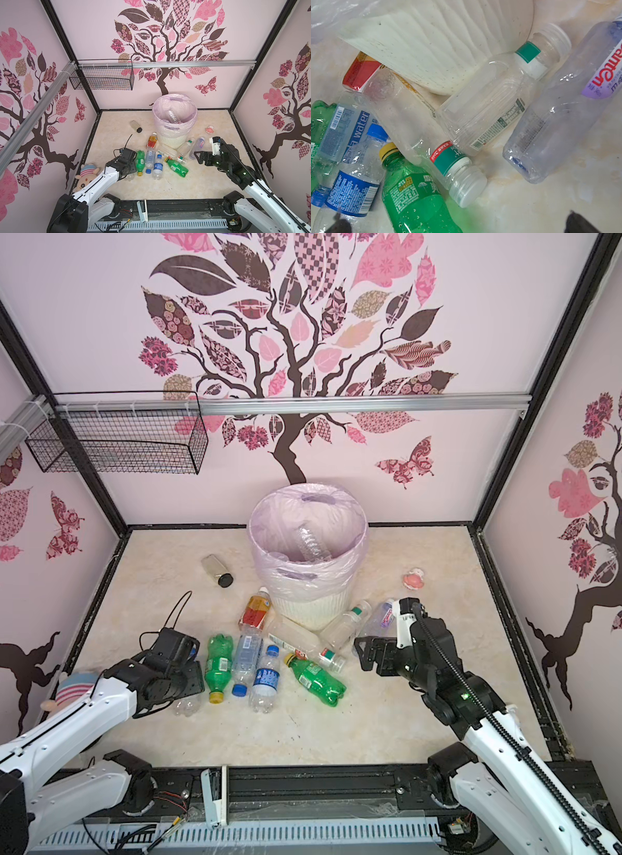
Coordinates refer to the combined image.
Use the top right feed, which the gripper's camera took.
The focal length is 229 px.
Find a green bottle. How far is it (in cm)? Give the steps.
Location: (423, 222)
Endpoints: (392, 226), (447, 206)
Span in the image = √((447 − 392)² + (226 − 206)²) = 59 px
Physical span ≈ 5.9 cm
Depth = focal length × physical span / span in the image = 229 × 5.9 / 59 = 22.9 cm
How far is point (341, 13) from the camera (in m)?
0.156
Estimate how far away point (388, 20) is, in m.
0.185
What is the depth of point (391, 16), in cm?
18.2
